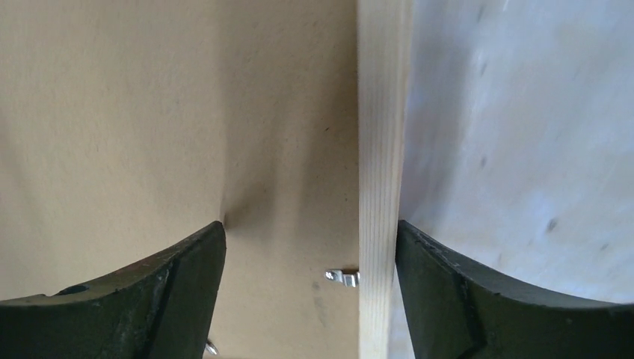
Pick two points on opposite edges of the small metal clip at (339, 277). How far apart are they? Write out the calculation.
Actual size ≈ 1.7 cm
Edge pixels: (325, 277), (359, 277)
Apparent size = 359 - 325 = 34 px
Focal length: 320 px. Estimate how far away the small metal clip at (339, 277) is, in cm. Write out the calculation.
Depth = focal length · actual size / apparent size = 320 · 1.7 / 34 = 16.0 cm
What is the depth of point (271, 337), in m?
0.196
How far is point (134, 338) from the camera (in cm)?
7.2
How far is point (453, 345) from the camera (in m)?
0.084
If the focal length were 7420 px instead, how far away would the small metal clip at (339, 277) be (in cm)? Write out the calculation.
Depth = focal length · actual size / apparent size = 7420 · 1.7 / 34 = 371.0 cm
